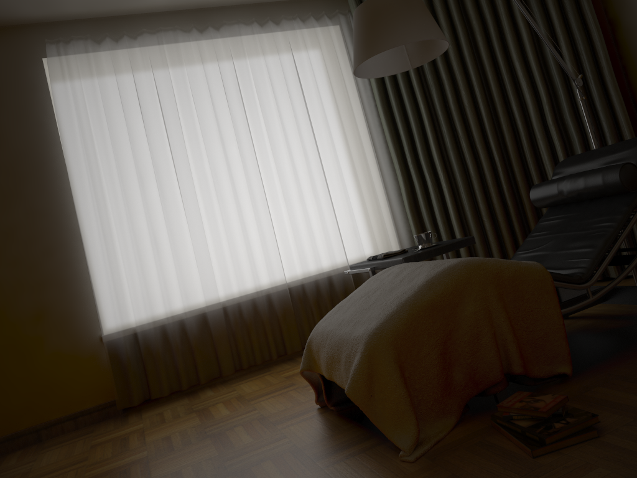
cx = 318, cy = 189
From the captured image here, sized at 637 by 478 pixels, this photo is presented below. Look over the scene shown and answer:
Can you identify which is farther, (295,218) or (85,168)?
(295,218)

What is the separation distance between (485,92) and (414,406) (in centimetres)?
253

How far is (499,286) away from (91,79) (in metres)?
2.72

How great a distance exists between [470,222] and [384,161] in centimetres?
76

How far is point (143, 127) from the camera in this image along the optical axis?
3.51 metres

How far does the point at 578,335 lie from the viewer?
97.7 inches

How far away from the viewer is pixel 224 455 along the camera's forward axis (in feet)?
6.97

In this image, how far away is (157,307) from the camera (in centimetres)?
336

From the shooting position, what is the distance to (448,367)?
189 cm

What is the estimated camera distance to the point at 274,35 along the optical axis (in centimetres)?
390

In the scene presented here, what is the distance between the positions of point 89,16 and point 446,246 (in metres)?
2.67

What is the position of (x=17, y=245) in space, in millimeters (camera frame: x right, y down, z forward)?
(-1771, 329, 3228)

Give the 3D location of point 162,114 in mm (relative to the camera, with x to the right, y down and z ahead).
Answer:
(-1005, -482, 3544)

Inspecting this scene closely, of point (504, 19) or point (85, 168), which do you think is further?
point (504, 19)

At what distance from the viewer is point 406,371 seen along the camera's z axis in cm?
183

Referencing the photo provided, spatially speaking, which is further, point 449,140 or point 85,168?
point 449,140

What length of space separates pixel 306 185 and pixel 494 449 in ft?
7.97

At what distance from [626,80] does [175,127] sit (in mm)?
2915

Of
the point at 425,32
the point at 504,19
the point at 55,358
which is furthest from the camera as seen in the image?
the point at 504,19

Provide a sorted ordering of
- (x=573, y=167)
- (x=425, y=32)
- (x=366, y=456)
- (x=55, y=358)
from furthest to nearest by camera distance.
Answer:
(x=55, y=358), (x=573, y=167), (x=425, y=32), (x=366, y=456)

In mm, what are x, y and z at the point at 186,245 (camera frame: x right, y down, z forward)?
(-838, 355, 3483)

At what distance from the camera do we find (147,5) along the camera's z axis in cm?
362

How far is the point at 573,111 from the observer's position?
3.48 meters
